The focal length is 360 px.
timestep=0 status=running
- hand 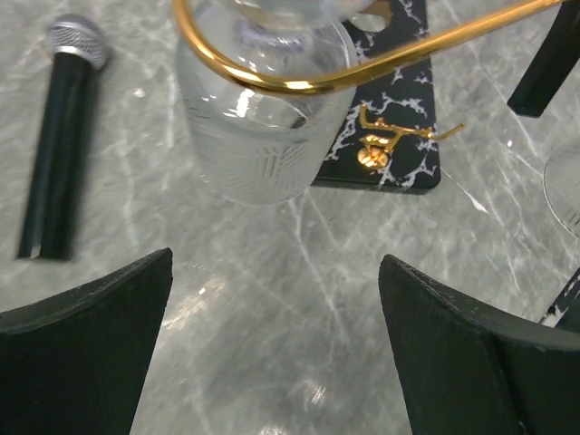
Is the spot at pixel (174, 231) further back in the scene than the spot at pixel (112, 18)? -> No
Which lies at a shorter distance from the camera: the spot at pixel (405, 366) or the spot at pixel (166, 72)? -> The spot at pixel (405, 366)
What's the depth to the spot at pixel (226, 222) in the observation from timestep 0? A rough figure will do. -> About 33cm
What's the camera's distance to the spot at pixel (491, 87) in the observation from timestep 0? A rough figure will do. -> About 41cm
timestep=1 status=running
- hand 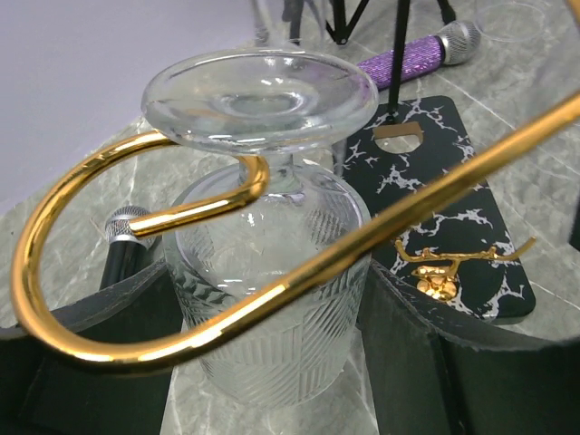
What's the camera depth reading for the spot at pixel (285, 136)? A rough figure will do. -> About 8cm
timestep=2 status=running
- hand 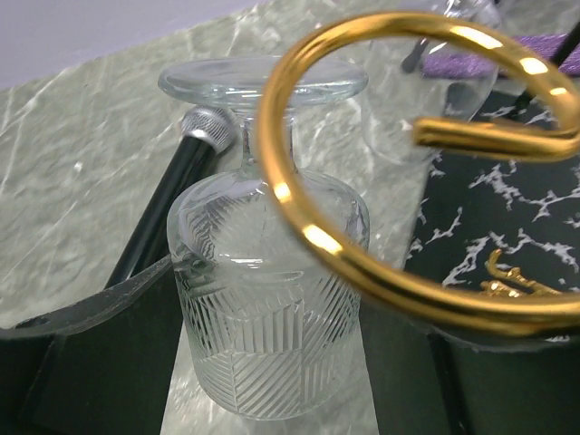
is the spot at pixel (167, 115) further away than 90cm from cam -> No
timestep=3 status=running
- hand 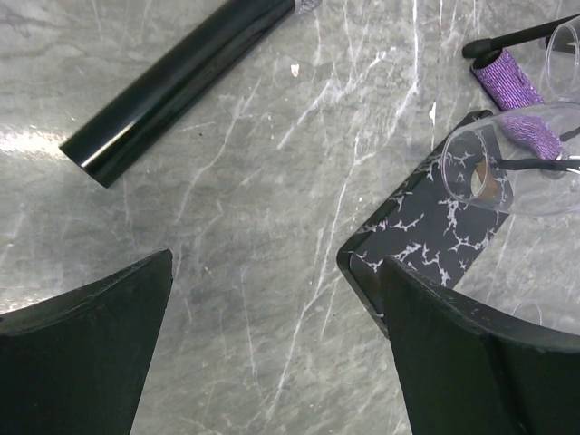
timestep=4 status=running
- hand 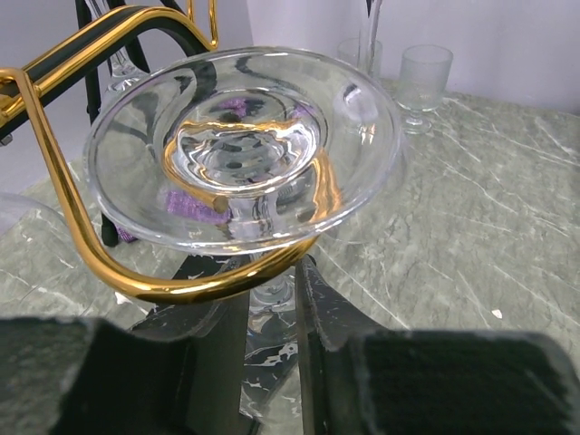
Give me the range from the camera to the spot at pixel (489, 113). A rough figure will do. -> About 58cm
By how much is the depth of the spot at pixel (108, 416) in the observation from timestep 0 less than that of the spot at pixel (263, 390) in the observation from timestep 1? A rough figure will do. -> 2cm
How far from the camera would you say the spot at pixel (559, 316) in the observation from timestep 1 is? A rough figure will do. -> About 27cm
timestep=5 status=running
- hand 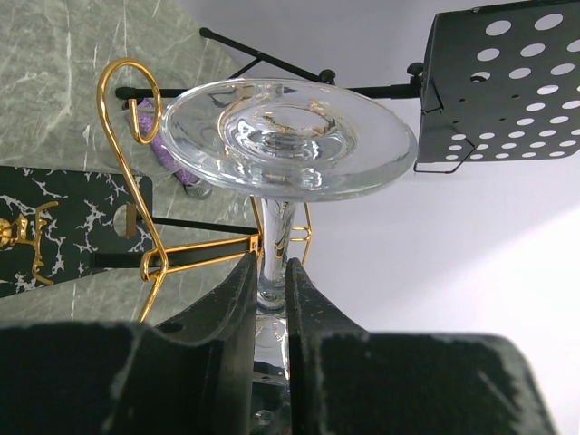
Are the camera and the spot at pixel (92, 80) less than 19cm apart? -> No
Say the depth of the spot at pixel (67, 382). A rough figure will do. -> About 3cm
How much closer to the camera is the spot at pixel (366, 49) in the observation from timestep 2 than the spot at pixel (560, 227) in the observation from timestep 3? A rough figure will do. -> 12cm
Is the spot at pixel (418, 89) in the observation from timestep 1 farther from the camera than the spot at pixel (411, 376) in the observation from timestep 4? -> Yes
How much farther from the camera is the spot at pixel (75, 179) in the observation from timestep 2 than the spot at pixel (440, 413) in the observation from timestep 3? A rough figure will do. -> 28cm
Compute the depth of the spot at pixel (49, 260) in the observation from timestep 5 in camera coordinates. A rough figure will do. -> About 42cm
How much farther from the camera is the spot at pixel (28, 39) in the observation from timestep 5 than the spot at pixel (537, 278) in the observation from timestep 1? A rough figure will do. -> 11cm
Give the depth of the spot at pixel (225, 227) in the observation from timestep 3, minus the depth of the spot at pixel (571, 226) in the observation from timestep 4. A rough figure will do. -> -12cm
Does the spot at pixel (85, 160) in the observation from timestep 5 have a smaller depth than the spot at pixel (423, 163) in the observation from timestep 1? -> No
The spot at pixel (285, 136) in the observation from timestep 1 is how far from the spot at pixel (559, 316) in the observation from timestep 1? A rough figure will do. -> About 30cm
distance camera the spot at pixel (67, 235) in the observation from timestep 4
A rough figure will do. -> About 46cm
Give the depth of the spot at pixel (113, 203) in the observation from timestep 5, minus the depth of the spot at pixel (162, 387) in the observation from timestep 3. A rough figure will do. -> 24cm
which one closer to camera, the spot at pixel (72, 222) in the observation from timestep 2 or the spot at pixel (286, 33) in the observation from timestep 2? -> The spot at pixel (72, 222) in the observation from timestep 2
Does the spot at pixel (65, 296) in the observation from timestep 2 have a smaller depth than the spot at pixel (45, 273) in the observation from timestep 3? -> No
